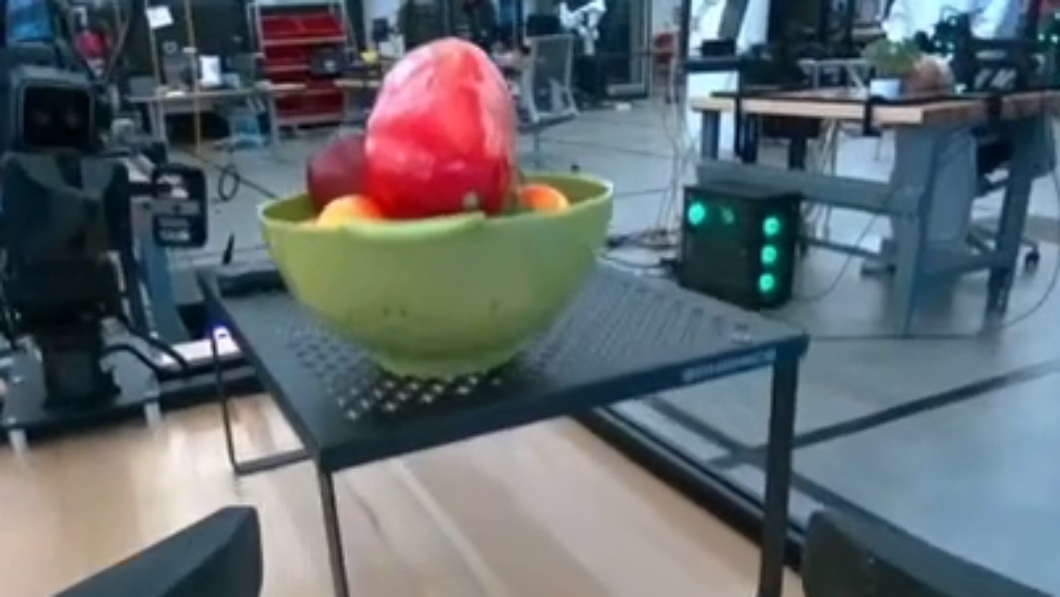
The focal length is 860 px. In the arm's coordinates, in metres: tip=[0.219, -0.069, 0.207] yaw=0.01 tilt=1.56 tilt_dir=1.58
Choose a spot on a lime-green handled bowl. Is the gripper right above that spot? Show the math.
Lime-green handled bowl: pixel (440, 290)
Where the gripper would land: below the picture
Gap right in the picture ~ -0.019 m
Gap up in the picture ~ 0.207 m
Picture right, in the arm's axes = (cos(yaw), sin(yaw)) = (cos(0.01), sin(0.01)) = (1.000, 0.010)
Picture up, in the arm's axes = (-sin(yaw), cos(yaw)) = (-0.010, 1.000)
Move = gap right * picture right + gap up * picture up = -0.019 * (1.000, 0.010) + 0.207 * (-0.010, 1.000) = (-0.021, 0.207) m
New position = tip + move = (0.219, -0.069) + (-0.021, 0.207) = (0.198, 0.138) m
Distance to move = sqrt((-0.021)**2 + 0.207**2) = 0.208 m
Lined up (within 0.02 m)? 0.208 >= 0.02, so no
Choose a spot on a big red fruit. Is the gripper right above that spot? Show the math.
Big red fruit: pixel (445, 122)
Where the gripper would land: below the picture
Gap right in the picture ~ -0.014 m
Gap up in the picture ~ 0.229 m
Picture right, in the arm's axes = (cos(yaw), sin(yaw)) = (cos(0.01), sin(0.01)) = (1.000, 0.010)
Picture up, in the arm's axes = (-sin(yaw), cos(yaw)) = (-0.010, 1.000)
Move = gap right * picture right + gap up * picture up = -0.014 * (1.000, 0.010) + 0.229 * (-0.010, 1.000) = (-0.016, 0.229) m
New position = tip + move = (0.219, -0.069) + (-0.016, 0.229) = (0.203, 0.160) m
Distance to move = sqrt((-0.016)**2 + 0.229**2) = 0.230 m
Lined up (within 0.02 m)? 0.230 >= 0.02, so no
